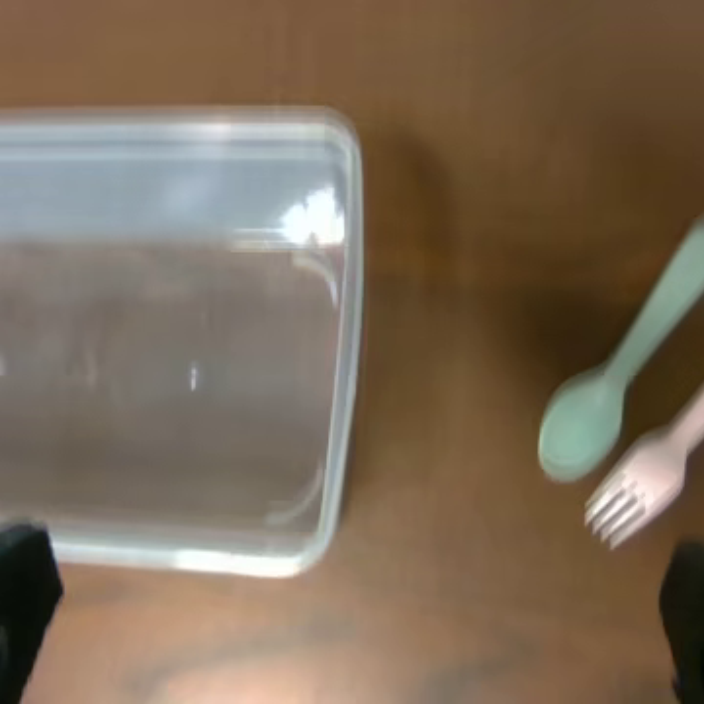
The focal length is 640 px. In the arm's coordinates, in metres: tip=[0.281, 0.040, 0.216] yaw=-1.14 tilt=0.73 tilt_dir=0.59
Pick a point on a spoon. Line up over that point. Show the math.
Spoon: pixel (579, 431)
Where the gripper would land: (413, 552)
Gap right in the picture ≈ 0.083 m
Gap up in the picture ≈ 0.058 m
Picture right, in the arm's axes = (cos(yaw), sin(yaw)) = (cos(-1.14), sin(-1.14)) = (0.418, -0.909)
Picture up, in the arm's axes = (-sin(yaw), cos(yaw)) = (0.909, 0.418)
Move = gap right × picture right + gap up × picture up = 0.083 × (0.418, -0.909) + 0.058 × (0.909, 0.418) = (0.087, -0.051) m
Goal = tip + move = (0.281, 0.040) + (0.087, -0.051) = (0.368, -0.011) m
Distance to move = √(0.087² + (-0.051)²) = 0.101 m
Lined up before moving (within 0.02 m)? 0.101 ≥ 0.02, so no
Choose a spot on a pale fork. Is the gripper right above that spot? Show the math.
Pale fork: pixel (640, 487)
Where the gripper would land: (413, 552)
Gap right in the picture ≈ 0.109 m
Gap up in the picture ≈ 0.030 m
Picture right, in the arm's axes = (cos(yaw), sin(yaw)) = (cos(-1.14), sin(-1.14)) = (0.418, -0.909)
Picture up, in the arm's axes = (-sin(yaw), cos(yaw)) = (0.909, 0.418)
Move = gap right × picture right + gap up × picture up = 0.109 × (0.418, -0.909) + 0.030 × (0.909, 0.418) = (0.073, -0.087) m
Goal = tip + move = (0.281, 0.040) + (0.073, -0.087) = (0.354, -0.047) m
Distance to move = √(0.073² + (-0.087)²) = 0.114 m
Lined up (within 0.02 m)? 0.114 ≥ 0.02, so no
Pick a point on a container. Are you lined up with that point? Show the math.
Container: pixel (45, 290)
Where the gripper would land: (413, 552)
Gap right in the picture ≈ -0.212 m
Gap up in the picture ≈ 0.144 m
Picture right, in the arm's axes = (cos(yaw), sin(yaw)) = (cos(-1.14), sin(-1.14)) = (0.418, -0.909)
Picture up, in the arm's axes = (-sin(yaw), cos(yaw)) = (0.909, 0.418)
Move = gap right × picture right + gap up × picture up = -0.212 × (0.418, -0.909) + 0.144 × (0.909, 0.418) = (0.042, 0.253) m
Goal = tip + move = (0.281, 0.040) + (0.042, 0.253) = (0.323, 0.293) m
Distance to move = √(0.042² + 0.253²) = 0.256 m
Lined up (within 0.02 m)? 0.256 ≥ 0.02, so no
